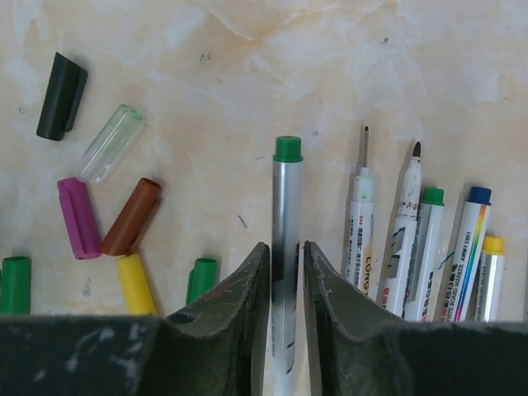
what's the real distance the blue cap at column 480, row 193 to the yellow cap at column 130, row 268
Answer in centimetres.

17.0 centimetres.

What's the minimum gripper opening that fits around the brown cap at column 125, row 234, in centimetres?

1.5 centimetres.

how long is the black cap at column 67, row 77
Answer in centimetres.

3.9 centimetres.

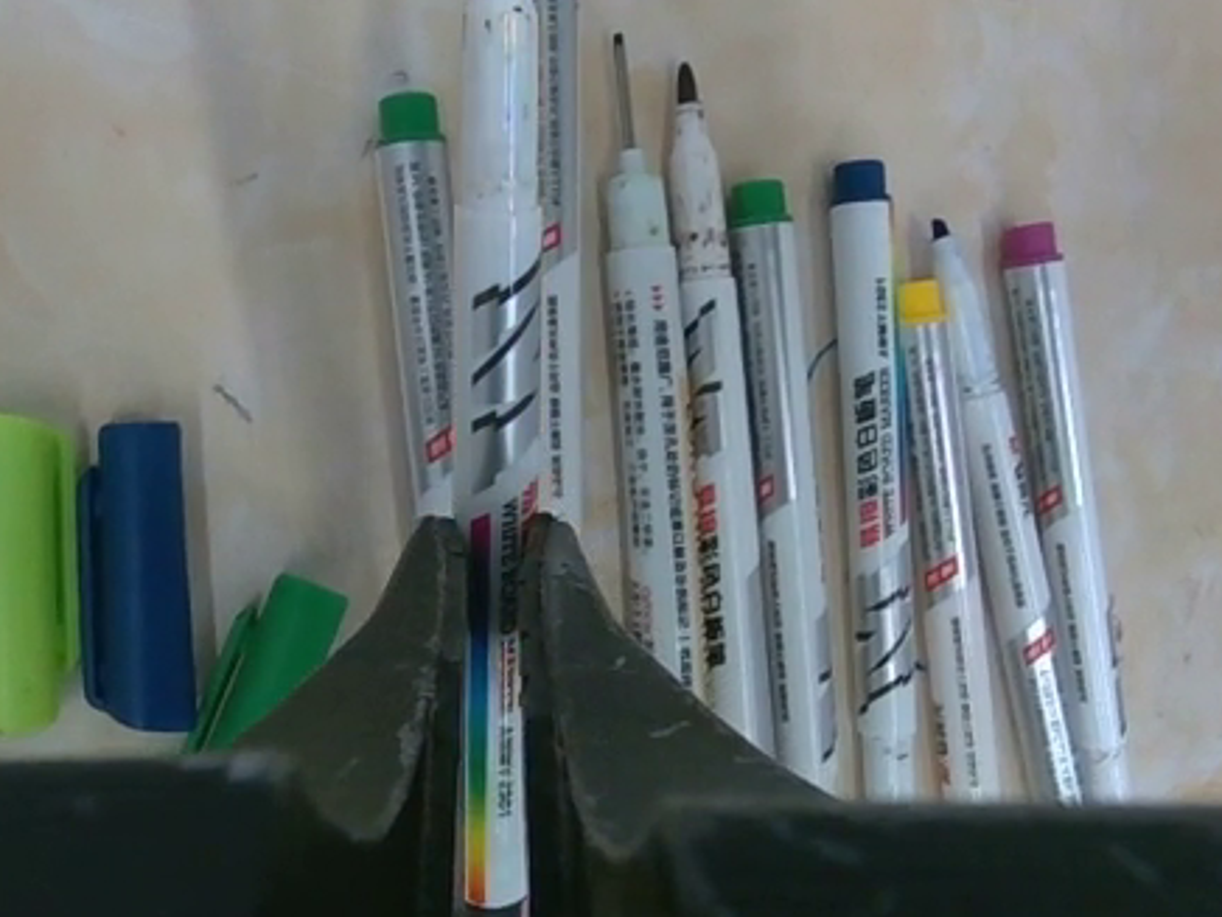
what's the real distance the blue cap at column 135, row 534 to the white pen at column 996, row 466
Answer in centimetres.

15.0 centimetres.

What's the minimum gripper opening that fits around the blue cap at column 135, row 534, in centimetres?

1.4 centimetres.

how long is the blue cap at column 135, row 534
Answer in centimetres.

4.0 centimetres.

